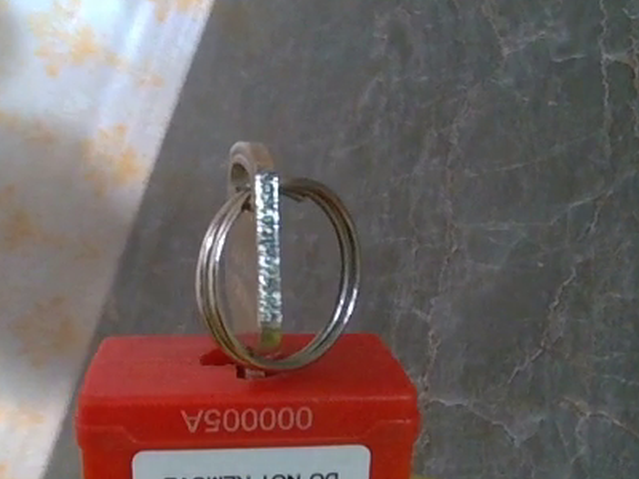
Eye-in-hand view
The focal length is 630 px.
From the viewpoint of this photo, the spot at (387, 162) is 12.0 in away.
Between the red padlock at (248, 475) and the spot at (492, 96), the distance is 9.3 in.
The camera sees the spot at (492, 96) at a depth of 10.7 in.
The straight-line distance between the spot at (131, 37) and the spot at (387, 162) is 10.5 in.
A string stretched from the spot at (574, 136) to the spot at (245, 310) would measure 7.9 in.
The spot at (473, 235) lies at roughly 10.2 in from the camera.
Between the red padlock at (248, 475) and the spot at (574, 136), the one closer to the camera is the red padlock at (248, 475).
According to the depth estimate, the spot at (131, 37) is 18.6 in from the camera.
